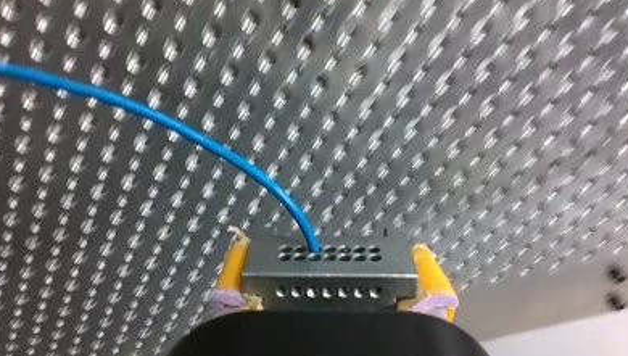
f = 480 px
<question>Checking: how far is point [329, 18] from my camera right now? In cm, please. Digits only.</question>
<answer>22.8</answer>
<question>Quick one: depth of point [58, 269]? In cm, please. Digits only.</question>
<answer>31.8</answer>
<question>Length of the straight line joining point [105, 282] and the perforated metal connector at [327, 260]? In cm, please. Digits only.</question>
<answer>25.7</answer>
